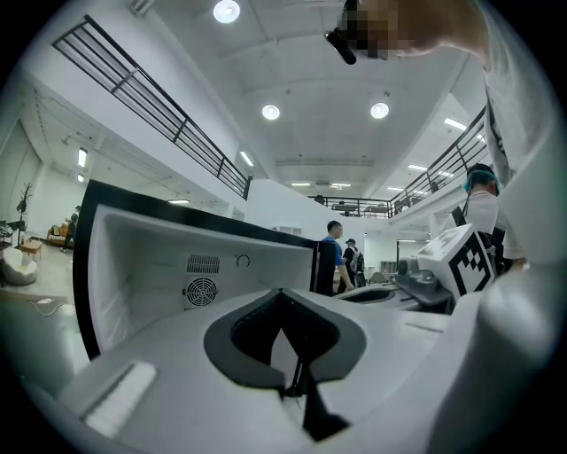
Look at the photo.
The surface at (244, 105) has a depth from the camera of 3.66 m.
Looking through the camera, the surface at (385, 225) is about 4.70 m away.
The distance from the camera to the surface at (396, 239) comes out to 4.85 m.
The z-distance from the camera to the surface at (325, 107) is 3.52 m.
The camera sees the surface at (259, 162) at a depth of 5.71 m.
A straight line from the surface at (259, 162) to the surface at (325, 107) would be 3.49 m long.
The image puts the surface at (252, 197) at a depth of 4.79 m.
